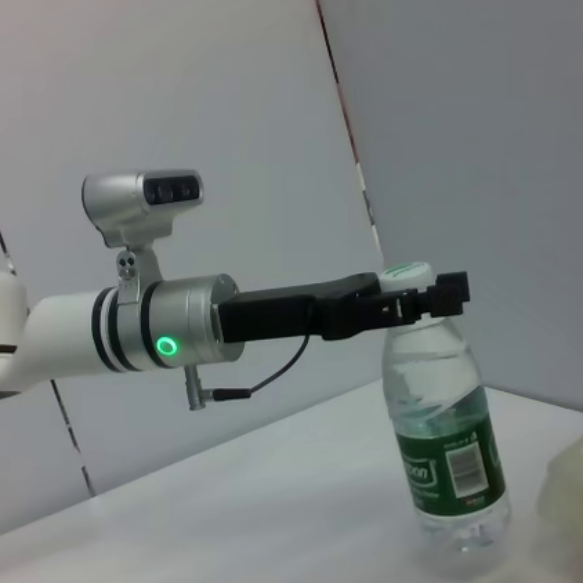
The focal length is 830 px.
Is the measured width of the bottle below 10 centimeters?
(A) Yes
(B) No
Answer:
(A) Yes
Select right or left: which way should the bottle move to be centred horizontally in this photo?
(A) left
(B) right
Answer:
(A) left
